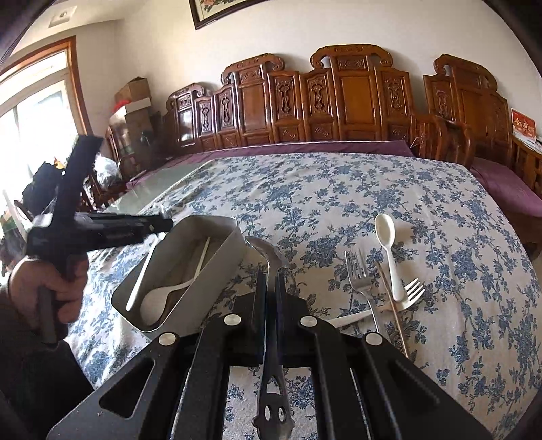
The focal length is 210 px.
* **estimated 3D distance, point <300, 241> to point <112, 330>:** 0.337 metres
* **point <201, 72> distance from viewpoint:** 1.324 metres
* **farther from camera (point <378, 71> vs point <395, 324>):** point <378, 71>
* **range to point <300, 241>:** 0.321 metres
* **true distance point <231, 85> to point <395, 324>:** 1.669 metres
